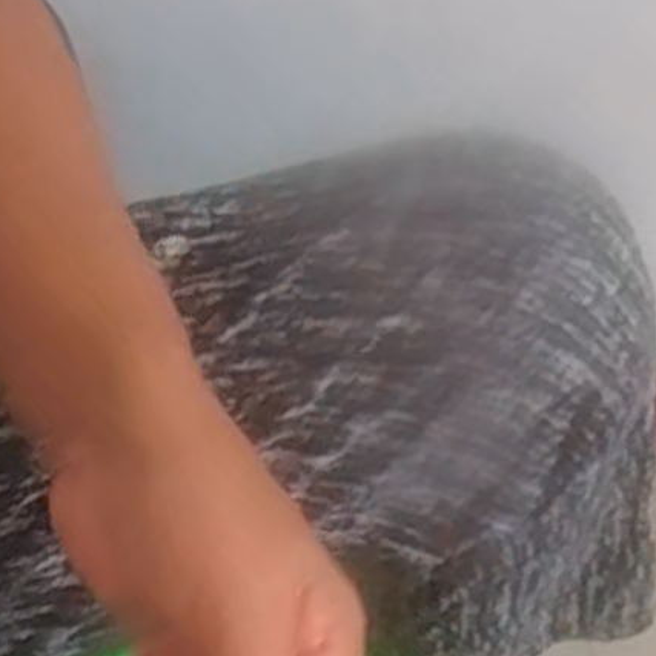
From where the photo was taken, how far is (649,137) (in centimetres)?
65.5

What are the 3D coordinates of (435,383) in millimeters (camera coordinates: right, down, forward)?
(34, 18, 375)

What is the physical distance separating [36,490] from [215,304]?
9.1 cm

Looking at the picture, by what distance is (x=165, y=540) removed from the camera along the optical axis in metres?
0.292

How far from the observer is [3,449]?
0.393 m

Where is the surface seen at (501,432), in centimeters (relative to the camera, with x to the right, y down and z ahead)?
(5.7, 3.5, 38.6)

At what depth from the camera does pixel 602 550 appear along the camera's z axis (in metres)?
0.522

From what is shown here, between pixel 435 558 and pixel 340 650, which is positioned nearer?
pixel 340 650

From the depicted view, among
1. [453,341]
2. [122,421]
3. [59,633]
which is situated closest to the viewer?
[122,421]

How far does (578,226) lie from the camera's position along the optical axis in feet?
1.237

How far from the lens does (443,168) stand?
381 millimetres

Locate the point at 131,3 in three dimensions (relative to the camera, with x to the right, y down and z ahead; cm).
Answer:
(-9.0, -14.7, 52.8)

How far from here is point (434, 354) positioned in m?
0.371

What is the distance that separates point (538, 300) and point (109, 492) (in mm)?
150

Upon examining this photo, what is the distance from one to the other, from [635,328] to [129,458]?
0.183 meters

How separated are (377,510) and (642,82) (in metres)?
0.329

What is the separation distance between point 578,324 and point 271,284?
99mm

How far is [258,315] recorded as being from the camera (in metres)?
0.377

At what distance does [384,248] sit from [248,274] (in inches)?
1.79

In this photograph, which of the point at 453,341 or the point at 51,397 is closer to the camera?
the point at 51,397

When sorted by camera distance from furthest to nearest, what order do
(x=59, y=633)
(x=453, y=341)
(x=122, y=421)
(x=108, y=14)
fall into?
(x=108, y=14), (x=59, y=633), (x=453, y=341), (x=122, y=421)

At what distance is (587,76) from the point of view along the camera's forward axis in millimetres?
634
